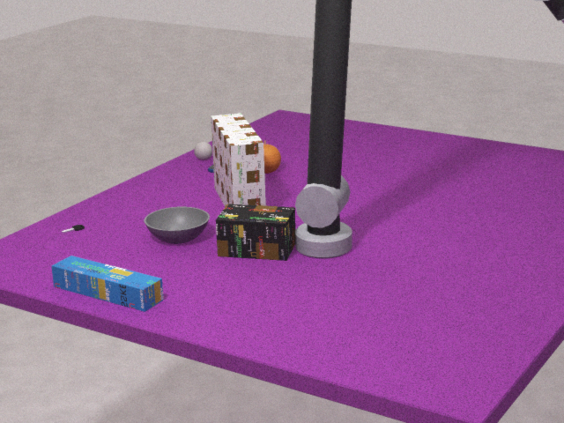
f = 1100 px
The bowl at [177, 224] is at a depth of 6.5 ft.
The scene depth at the box at [237, 161] is 6.5 ft.
Out of the spot at [269, 405] and the spot at [336, 109], the one further from the camera is the spot at [269, 405].
From the lens, the spot at [260, 148] is about 6.5 ft away.
In camera coordinates, the spot at [527, 236] has a depth of 6.3 ft.
The estimated depth of the spot at [260, 180] from the camera is 6.6 ft.
The nearer to the camera, of the spot at [272, 374] and the spot at [204, 376], is the spot at [272, 374].
